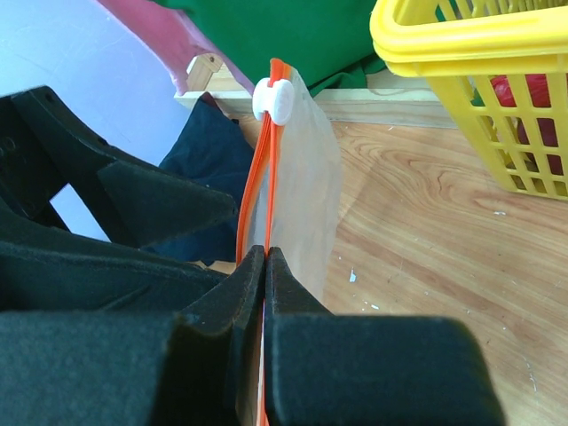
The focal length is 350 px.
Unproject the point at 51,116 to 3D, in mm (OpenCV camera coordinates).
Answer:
(-114, -47, 170)

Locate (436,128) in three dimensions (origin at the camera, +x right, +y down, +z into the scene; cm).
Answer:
(17.9, -9.5, 39.7)

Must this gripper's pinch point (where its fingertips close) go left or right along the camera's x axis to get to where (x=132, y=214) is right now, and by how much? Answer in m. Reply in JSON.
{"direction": "left", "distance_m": 0.079}

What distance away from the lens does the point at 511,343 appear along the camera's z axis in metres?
0.286

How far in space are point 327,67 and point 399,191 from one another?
0.181m

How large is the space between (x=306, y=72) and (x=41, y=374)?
0.439 m

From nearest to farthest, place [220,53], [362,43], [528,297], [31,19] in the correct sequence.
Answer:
[528,297] → [220,53] → [362,43] → [31,19]

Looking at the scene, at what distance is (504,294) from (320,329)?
0.337 metres

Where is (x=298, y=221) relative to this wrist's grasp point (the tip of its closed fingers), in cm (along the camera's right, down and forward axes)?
(1.5, -1.4, 2.3)

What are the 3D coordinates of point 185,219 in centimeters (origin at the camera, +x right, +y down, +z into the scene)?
(-5.6, 0.5, 20.3)

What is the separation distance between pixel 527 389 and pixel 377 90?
0.320 m

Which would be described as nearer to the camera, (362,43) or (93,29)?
(362,43)

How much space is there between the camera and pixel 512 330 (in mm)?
289

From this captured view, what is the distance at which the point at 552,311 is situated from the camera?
27.8 cm

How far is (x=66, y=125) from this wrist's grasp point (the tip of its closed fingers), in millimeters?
123

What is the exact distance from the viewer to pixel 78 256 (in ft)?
0.374

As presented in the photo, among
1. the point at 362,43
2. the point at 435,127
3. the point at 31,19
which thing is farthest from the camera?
the point at 31,19

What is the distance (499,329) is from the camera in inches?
11.58

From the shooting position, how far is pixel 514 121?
21.1 cm

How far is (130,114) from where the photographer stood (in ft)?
2.233

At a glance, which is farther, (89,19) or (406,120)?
(89,19)

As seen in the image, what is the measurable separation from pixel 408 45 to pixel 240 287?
0.438ft

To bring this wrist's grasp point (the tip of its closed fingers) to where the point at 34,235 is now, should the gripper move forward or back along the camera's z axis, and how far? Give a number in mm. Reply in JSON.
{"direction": "back", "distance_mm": 38}

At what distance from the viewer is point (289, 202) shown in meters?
0.160

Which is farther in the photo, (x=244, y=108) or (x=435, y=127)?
(x=244, y=108)

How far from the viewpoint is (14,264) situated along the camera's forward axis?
4.41 inches

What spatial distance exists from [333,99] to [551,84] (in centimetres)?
29.6
